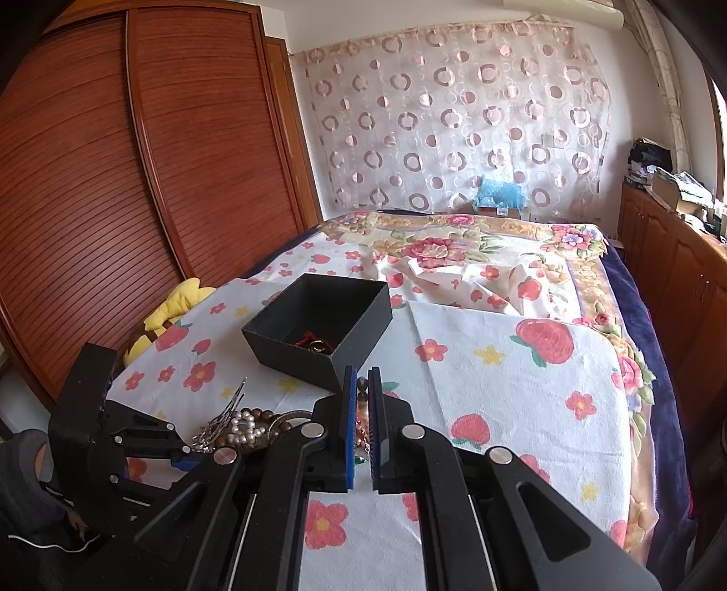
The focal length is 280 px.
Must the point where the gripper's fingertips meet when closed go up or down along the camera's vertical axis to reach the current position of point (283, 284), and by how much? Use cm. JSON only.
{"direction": "up", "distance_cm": 7.6}

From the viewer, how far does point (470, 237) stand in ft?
3.77

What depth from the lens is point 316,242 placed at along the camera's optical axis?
122.9 cm

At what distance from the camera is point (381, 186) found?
208.0 centimetres

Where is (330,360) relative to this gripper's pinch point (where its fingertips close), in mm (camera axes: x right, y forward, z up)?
(-29, 112, -11)

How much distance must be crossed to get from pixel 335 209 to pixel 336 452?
8.166 feet

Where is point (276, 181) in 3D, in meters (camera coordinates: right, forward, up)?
(-0.417, 1.231, 0.615)

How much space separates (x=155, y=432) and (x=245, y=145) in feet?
3.97

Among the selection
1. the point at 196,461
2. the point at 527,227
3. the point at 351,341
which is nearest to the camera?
the point at 196,461

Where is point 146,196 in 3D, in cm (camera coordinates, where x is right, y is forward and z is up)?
(-74.3, 69.5, 38.0)

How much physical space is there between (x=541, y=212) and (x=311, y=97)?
198.8 centimetres

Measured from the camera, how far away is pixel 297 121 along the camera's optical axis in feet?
6.20

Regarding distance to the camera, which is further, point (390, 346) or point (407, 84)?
point (407, 84)

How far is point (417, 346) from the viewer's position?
310mm

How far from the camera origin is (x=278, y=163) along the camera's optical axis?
121.0 centimetres

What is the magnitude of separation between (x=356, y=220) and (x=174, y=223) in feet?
2.99

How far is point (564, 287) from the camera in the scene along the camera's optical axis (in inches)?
29.72

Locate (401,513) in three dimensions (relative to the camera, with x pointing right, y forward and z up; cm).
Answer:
(2.9, 16.5, -15.4)

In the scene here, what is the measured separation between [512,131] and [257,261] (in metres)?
1.79

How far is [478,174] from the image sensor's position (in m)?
1.72

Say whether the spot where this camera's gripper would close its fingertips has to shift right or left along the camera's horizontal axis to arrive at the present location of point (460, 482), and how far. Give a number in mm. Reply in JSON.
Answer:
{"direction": "right", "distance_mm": 23}

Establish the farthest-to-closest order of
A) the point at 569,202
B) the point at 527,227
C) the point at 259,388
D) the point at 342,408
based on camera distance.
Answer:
the point at 569,202, the point at 527,227, the point at 259,388, the point at 342,408

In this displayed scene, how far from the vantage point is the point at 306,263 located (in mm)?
1077

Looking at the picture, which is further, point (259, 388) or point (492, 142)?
point (492, 142)

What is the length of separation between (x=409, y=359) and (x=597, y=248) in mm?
1138

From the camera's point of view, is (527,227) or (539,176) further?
(539,176)

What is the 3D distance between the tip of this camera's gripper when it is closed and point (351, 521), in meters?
0.13
